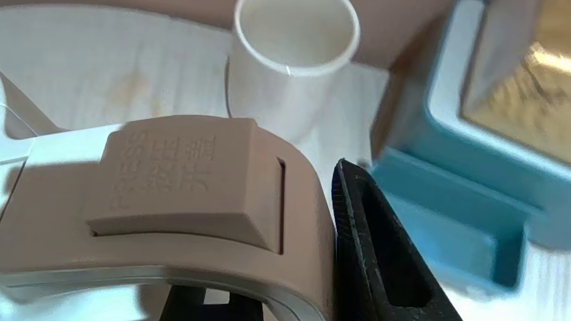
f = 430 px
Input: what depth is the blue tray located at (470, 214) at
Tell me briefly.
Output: Maybe 30.5cm.
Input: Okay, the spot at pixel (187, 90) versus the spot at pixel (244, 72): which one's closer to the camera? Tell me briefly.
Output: Going with the spot at pixel (244, 72).
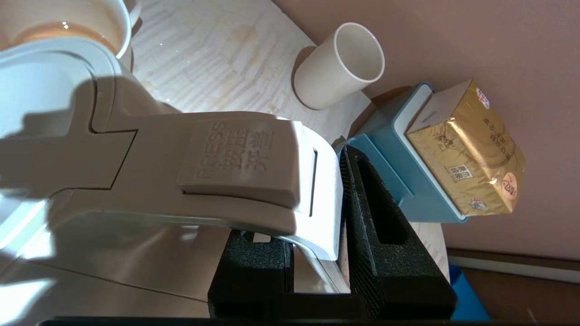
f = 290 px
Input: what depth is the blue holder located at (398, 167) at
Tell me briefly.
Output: Maybe 37.2cm.
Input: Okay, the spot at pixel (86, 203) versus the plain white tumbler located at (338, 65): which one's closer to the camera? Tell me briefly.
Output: Going with the spot at pixel (86, 203).
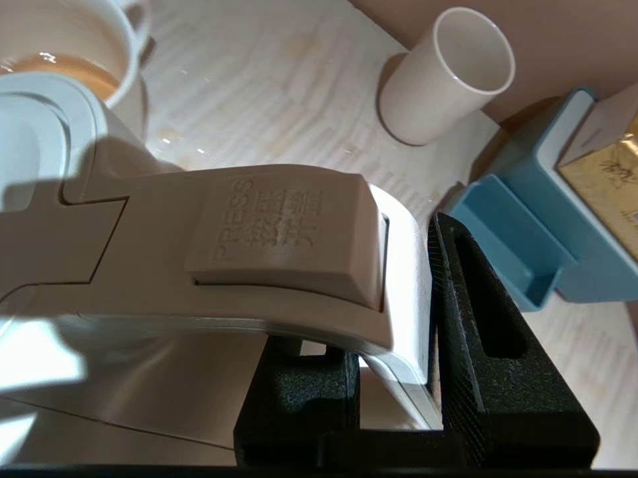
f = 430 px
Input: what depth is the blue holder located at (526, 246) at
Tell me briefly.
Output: Maybe 37.4cm.
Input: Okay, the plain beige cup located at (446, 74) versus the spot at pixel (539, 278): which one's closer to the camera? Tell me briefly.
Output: Going with the plain beige cup located at (446, 74).
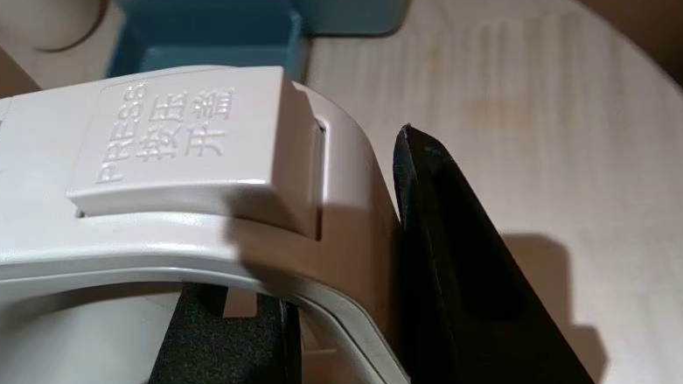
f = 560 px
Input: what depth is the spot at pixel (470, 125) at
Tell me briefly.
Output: Maybe 32.2cm.
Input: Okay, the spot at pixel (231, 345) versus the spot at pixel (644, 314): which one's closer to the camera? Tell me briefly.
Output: Going with the spot at pixel (231, 345).
